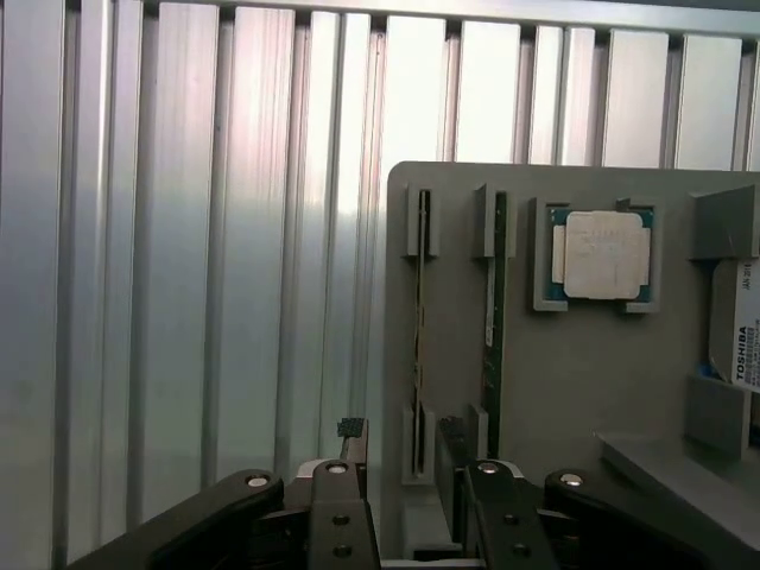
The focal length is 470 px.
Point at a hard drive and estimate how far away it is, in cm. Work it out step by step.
Location: (741, 343)
Edges: (733, 260), (733, 384)
Size in the image = 384 - 260 = 124 px
True size ~ 5.9 cm
Distance from the camera = focal length * true size / size in the image = 470 * 5.9 / 124 = 22.4 cm
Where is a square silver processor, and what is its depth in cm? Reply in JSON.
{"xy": [603, 252], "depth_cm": 22.9}
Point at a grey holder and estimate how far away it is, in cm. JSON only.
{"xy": [558, 392], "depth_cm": 24.4}
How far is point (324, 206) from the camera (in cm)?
25.0
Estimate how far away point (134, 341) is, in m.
0.251
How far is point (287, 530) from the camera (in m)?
0.096
